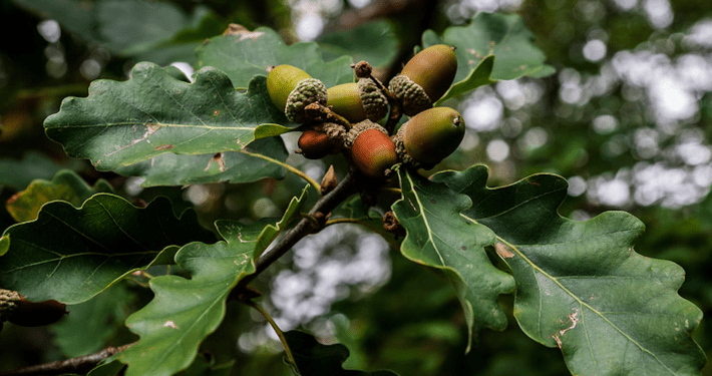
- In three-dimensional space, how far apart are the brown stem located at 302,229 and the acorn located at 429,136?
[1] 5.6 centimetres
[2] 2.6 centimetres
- 1
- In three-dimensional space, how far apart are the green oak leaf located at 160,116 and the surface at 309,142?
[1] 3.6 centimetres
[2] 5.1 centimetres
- 2
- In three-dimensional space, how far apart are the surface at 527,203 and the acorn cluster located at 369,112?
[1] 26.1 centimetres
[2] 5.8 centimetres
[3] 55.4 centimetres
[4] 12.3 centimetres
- 2
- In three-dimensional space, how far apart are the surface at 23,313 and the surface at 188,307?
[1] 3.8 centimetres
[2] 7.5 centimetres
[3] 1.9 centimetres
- 2
